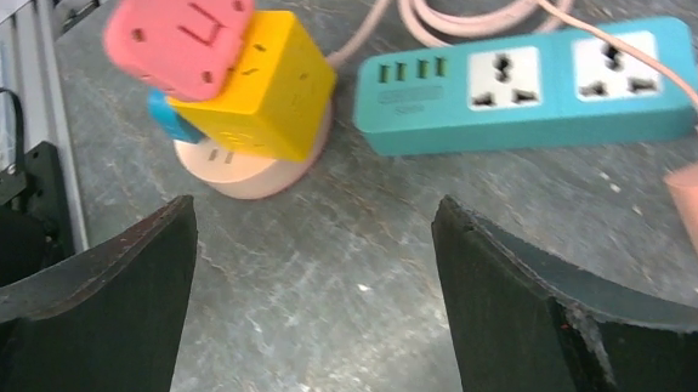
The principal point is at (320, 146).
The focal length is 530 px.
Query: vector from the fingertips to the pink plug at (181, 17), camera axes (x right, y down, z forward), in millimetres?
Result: [-60, -74, 84]
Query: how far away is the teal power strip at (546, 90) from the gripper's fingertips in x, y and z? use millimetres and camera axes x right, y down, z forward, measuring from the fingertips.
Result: [109, -43, 99]
